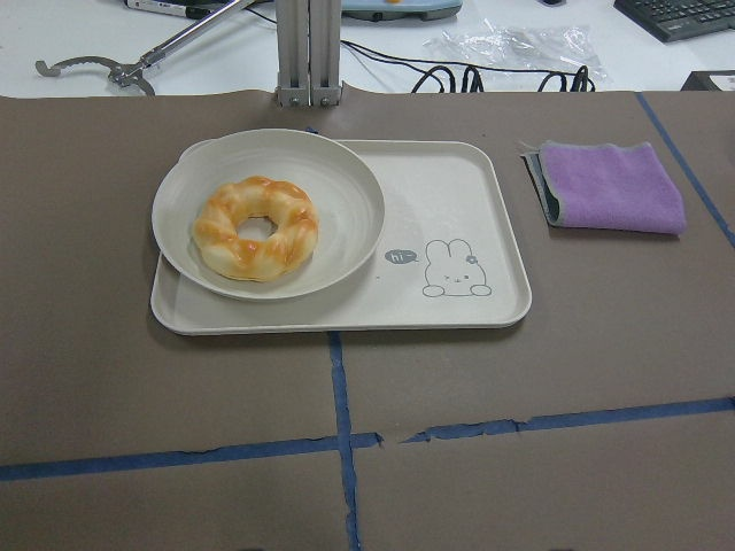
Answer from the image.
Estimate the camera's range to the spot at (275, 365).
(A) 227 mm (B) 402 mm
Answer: (B) 402 mm
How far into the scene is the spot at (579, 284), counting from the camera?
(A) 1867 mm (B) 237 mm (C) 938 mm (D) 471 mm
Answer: (D) 471 mm
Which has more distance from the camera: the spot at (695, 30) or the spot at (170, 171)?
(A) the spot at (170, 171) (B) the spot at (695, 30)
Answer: (B) the spot at (695, 30)
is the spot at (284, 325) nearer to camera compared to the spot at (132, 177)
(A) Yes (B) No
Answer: (A) Yes
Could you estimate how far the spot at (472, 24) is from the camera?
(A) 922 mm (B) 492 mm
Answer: (A) 922 mm
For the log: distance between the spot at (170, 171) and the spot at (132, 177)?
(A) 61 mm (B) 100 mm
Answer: (A) 61 mm
